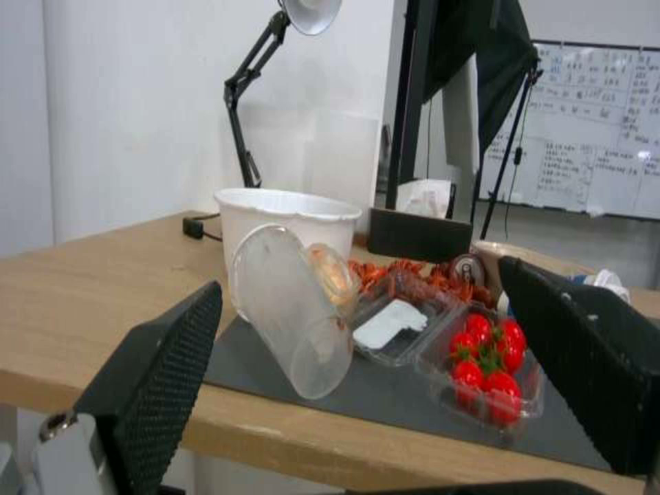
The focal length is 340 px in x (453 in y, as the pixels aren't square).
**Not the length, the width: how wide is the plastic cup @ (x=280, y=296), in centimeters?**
Just about 6.5 centimeters.

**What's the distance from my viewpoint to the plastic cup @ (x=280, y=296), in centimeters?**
That's 27.8 centimeters.

